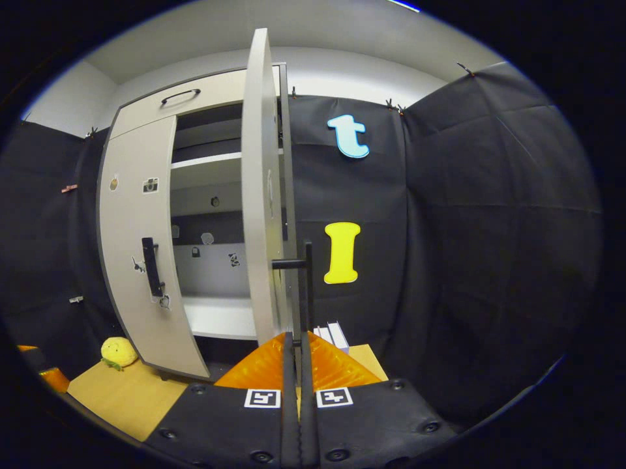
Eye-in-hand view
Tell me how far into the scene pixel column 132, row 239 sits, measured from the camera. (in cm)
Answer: 34.5
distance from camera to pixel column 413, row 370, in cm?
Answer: 84.4
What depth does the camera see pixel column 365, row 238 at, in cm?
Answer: 97.6
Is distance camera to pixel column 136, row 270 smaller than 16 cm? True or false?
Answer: False
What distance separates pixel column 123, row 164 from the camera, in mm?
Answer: 318
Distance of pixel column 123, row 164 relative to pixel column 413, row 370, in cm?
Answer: 158.1
